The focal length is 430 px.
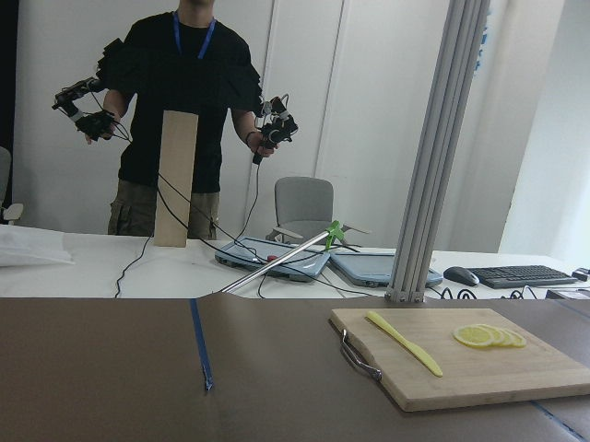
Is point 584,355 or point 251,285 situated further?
point 251,285

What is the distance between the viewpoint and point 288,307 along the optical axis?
2.376ft

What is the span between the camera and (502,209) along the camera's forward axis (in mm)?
2641

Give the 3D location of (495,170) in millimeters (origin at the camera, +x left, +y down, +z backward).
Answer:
(-1264, -333, -2710)

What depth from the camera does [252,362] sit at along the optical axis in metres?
0.55

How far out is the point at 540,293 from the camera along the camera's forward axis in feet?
4.41

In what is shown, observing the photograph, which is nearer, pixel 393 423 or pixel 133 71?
pixel 393 423

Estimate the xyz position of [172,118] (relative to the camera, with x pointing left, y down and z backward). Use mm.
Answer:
(341, -292, -1191)

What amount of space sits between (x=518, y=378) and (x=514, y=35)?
2.71 meters

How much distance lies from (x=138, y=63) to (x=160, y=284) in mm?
598

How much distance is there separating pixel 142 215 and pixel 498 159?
2186 millimetres

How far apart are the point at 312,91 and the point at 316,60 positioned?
0.610 ft

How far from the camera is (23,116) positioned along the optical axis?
2.21 m

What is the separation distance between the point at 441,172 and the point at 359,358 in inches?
14.11

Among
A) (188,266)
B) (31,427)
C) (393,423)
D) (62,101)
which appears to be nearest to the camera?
(31,427)

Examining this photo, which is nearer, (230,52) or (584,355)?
(584,355)

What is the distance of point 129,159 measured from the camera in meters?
1.54

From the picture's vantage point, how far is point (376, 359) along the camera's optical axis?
565mm

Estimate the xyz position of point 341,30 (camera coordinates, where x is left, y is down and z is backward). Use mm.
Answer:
(-282, -1184, -2632)

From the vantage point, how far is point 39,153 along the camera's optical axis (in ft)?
7.43

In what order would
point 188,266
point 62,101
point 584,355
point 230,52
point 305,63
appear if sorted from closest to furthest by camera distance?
1. point 584,355
2. point 188,266
3. point 62,101
4. point 230,52
5. point 305,63

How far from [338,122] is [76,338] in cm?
242.9

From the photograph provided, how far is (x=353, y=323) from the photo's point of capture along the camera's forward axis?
662 mm
